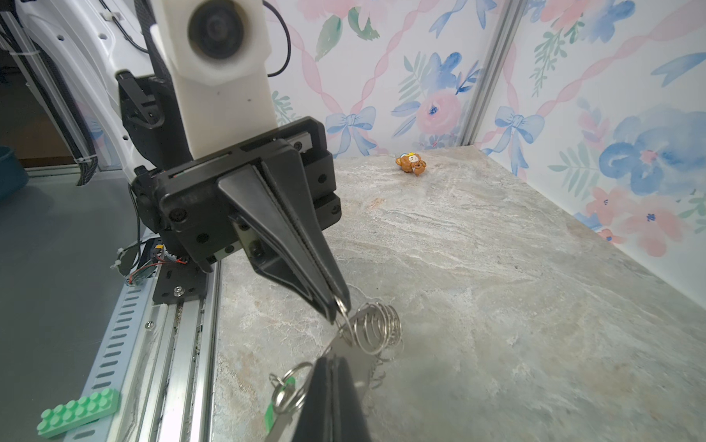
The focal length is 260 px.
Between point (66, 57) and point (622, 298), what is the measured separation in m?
0.83

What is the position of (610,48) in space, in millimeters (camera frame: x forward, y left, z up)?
(540, -488, 306)

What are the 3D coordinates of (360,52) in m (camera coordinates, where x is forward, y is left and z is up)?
(0.629, -0.014, 0.373)

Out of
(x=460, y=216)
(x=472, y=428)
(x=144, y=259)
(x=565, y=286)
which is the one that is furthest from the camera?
(x=460, y=216)

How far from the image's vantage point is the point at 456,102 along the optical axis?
2.624 ft

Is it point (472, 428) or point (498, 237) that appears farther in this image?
point (498, 237)

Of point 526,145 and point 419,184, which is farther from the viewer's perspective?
point 526,145

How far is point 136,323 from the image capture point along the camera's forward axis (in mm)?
331

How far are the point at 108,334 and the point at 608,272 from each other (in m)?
0.78

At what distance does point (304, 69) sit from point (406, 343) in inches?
22.75

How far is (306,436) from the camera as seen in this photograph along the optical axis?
6.1 cm

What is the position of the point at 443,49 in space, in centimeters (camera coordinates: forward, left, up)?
(69.1, -22.7, 40.8)

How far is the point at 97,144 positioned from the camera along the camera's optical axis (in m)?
0.57

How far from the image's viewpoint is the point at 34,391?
0.26m

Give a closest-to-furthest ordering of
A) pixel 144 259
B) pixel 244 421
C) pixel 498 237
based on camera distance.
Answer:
1. pixel 244 421
2. pixel 144 259
3. pixel 498 237

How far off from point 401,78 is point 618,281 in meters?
0.59

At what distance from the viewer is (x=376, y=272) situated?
0.43 m

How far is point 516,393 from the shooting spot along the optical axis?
12.71 inches

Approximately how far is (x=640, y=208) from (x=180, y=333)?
2.634 ft

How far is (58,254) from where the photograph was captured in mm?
396

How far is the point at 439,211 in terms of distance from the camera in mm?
575

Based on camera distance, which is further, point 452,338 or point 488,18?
point 488,18

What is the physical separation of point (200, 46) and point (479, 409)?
0.39 m
